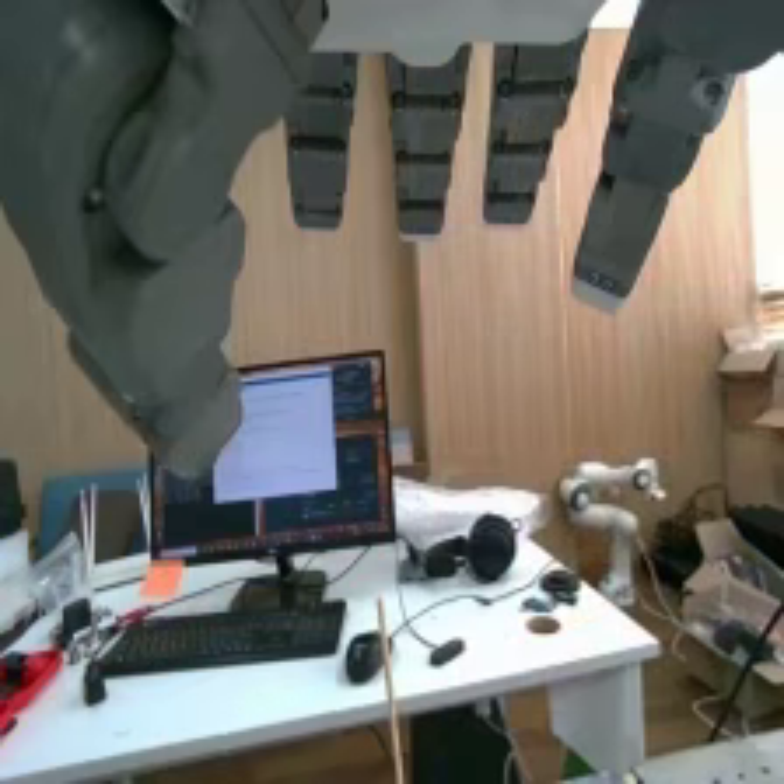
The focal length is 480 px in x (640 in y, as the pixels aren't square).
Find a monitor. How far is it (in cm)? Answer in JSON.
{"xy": [309, 460], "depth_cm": 104.3}
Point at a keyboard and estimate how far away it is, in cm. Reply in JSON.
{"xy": [278, 635], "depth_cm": 86.2}
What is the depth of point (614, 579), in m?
2.508
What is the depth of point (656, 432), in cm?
283.6
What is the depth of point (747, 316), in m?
2.916
